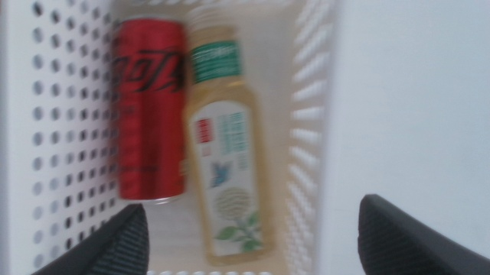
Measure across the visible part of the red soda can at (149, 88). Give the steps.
True span ~ 12.7 cm
Opposite edges: (149, 17), (149, 198)
Apparent span = 198 - 17 = 181 px
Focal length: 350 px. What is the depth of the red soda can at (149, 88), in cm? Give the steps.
Distance = focal length * true span / apparent span = 350 * 12.7 / 181 = 24.6 cm
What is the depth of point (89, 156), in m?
0.241
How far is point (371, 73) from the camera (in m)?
0.310
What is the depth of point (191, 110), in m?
0.245
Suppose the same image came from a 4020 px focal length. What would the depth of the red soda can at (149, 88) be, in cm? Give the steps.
Distance = focal length * true span / apparent span = 4020 * 12.7 / 181 = 282.1 cm
